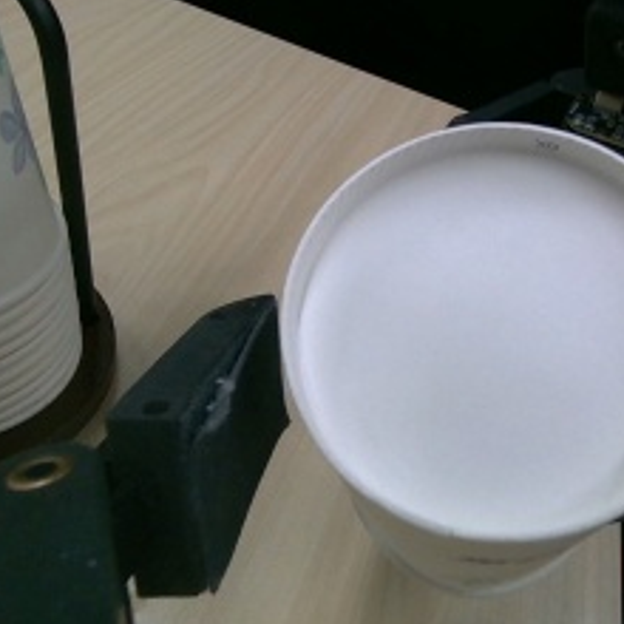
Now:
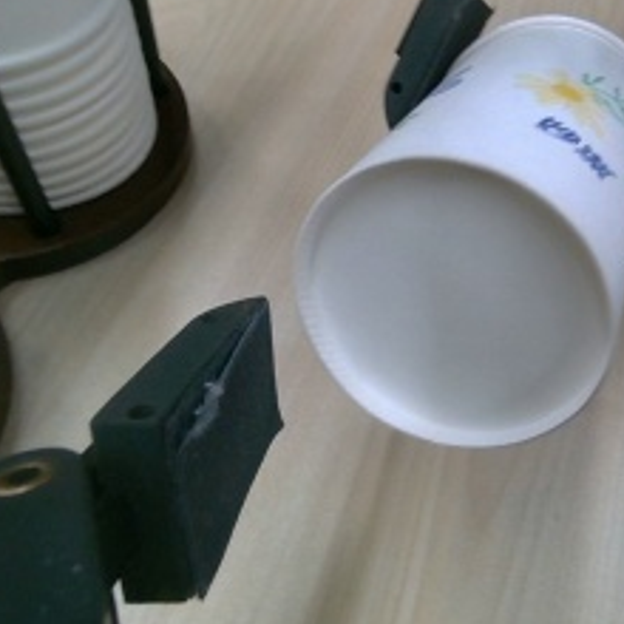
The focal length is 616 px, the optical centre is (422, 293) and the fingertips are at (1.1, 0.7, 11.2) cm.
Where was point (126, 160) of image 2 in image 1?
[44, 392]
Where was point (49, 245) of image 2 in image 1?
out of view
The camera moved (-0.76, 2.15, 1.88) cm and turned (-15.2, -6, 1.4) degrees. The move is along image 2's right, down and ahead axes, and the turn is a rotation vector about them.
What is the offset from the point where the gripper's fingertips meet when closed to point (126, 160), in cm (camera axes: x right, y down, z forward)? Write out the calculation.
In image 1: (44, 392)
Lens distortion: small
Without the rotation = (44, 392) rotated by (15.2, 6, -1.4) degrees = (131, 234)
Parallax in y = 234 - 160 = 74 px
Pixels from centre = 234 - 293 = -59 px
Depth = (focal length * move down - pixels from centre * move ahead) / parallax = (616 * 2.15 - (-59) * 1.88) / 74 = (1324.4 - (-110.92)) / 74 = 1435.32 / 74 = 19.4 cm
Right of the camera = (x - centre x) * depth / focal length = (126 - 422) * 19.4 / 616 = -9.3 cm
Down from the camera = (y - centre y) * depth / focal length = (160 - 293) * 19.4 / 616 = -4.2 cm
From the fingertips = (right, down, depth) - fingertips = (-9.3, -4.2, 19.4) - (1.1, 0.7, 11.2) = (-10.4, -4.9, 8.2) cm
Would the fingertips close on that exact spot? no
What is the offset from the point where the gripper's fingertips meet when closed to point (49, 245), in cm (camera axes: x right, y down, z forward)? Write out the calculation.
In image 1: out of view, so can't triangulate
Depth by eye ~ 17.2 cm
Right of the camera = (x - centre x) * depth / focal length = (49 - 422) * 17.2 / 616 = -10.4 cm
Down from the camera = (y - centre y) * depth / focal length = (245 - 293) * 17.2 / 616 = -1.3 cm
From the fingertips = (right, down, depth) - fingertips = (-10.4, -1.3, 17.2) - (1.1, 0.7, 11.2) = (-11.5, -2.0, 6.0) cm
Would the fingertips close on that exact spot? no
